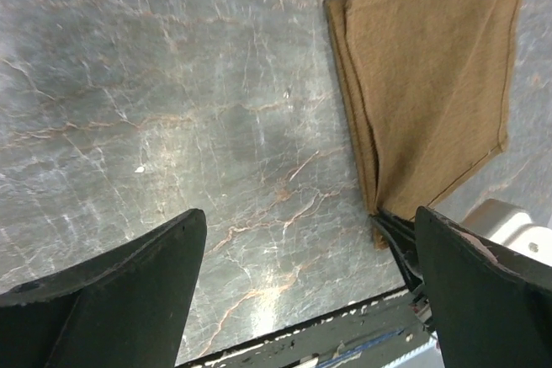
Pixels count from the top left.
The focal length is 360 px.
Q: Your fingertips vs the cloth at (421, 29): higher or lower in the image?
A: The fingertips are lower in the image.
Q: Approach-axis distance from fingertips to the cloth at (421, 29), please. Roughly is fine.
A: 8 in or so.
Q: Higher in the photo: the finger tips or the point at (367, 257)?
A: The finger tips are higher in the photo.
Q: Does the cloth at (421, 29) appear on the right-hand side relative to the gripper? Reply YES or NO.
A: YES
